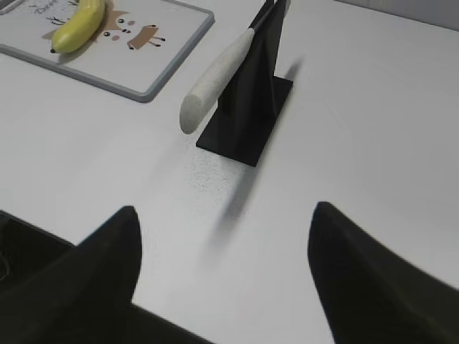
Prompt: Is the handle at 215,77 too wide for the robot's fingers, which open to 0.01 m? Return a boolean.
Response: true

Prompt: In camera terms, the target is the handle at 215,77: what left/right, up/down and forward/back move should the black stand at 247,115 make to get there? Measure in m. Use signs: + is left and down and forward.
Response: [+0.032, -0.015, -0.126]

